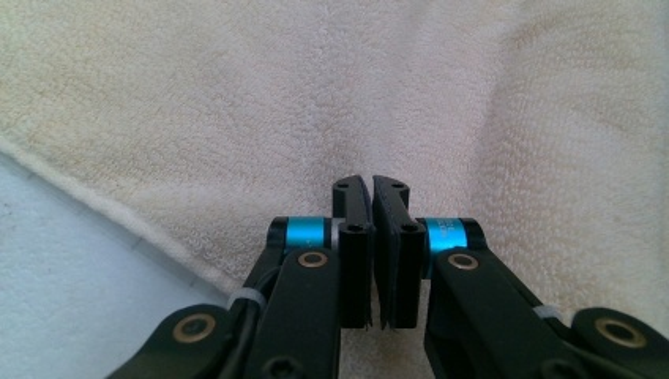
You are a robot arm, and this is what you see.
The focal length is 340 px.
Compared with the surface at (x=257, y=84), is the surface at (x=127, y=351) closer to the camera? True or false?
Answer: True
Depth reading at the surface at (x=594, y=201)? (in inches) Say it as you would aloud.
Answer: Five inches
Any idea how far the surface at (x=280, y=127) is from the surface at (x=127, y=351)? (in inches) Say it as you would aloud.
Answer: Four inches
I want to know how far the surface at (x=316, y=239) is from the camera. (in inches) Say it as you would aloud.
Answer: Three inches
Along the viewing direction, how far away is the surface at (x=26, y=291)? (in inches) Say it as you would aloud.
Answer: Four inches
Give me the range from the camera to the surface at (x=280, y=127). (in inches) Say it as you would aloud.
Answer: Five inches
